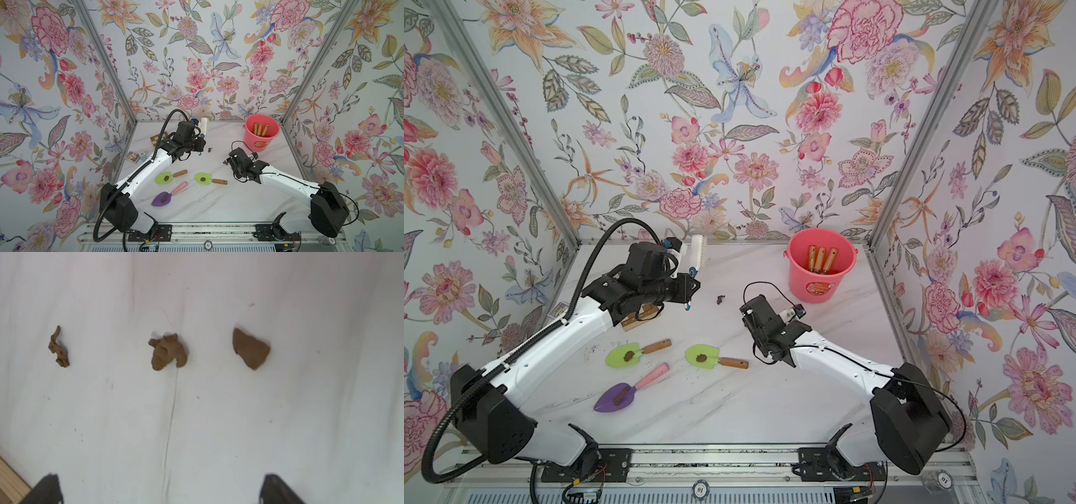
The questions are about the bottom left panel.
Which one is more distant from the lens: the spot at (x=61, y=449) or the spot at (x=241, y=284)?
the spot at (x=61, y=449)
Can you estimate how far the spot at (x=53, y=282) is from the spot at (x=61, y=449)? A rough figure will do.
about 0.18m
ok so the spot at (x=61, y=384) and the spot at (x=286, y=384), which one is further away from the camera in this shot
the spot at (x=61, y=384)
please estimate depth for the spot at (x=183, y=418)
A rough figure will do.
about 0.22m
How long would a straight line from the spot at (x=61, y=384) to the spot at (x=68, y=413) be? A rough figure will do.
about 0.03m
